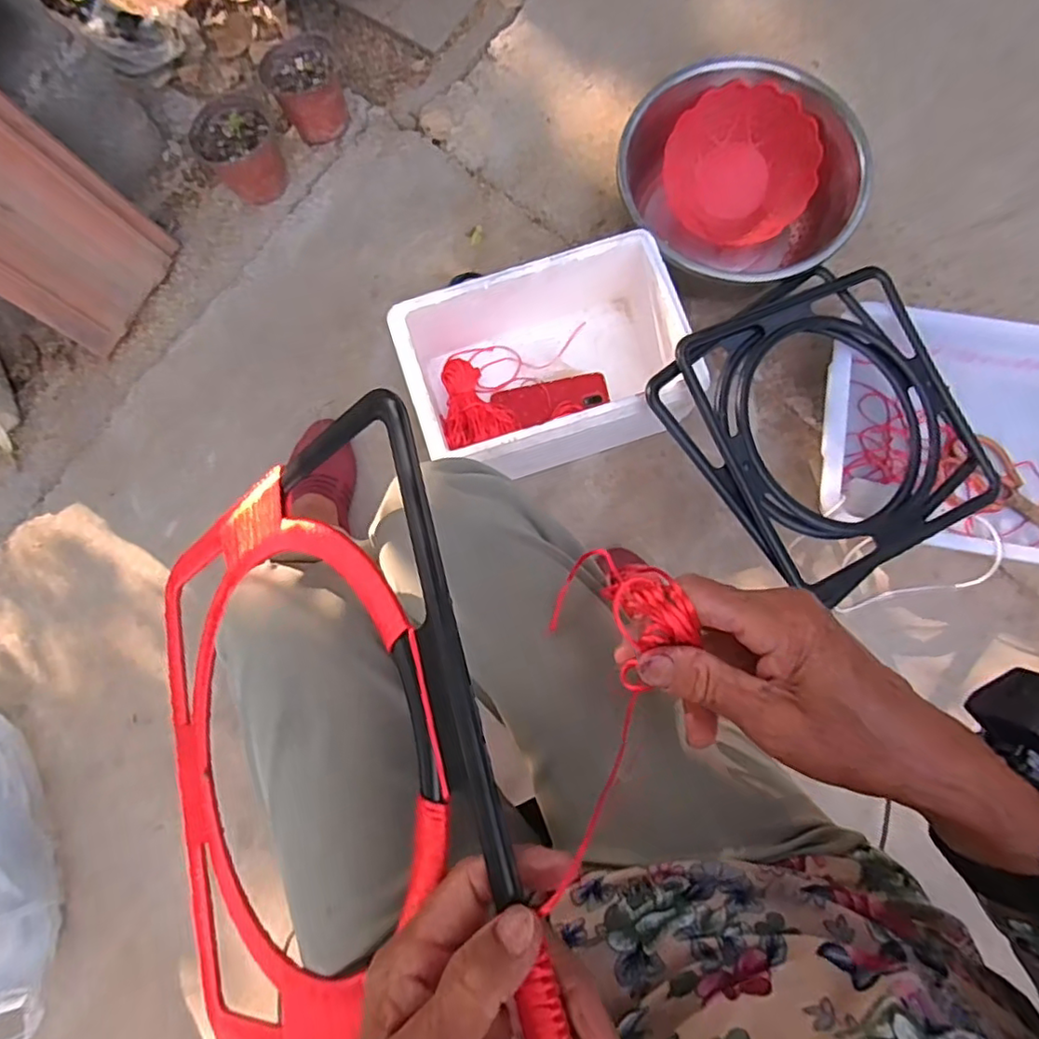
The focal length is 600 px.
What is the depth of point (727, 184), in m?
0.759
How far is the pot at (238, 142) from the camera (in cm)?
90.4
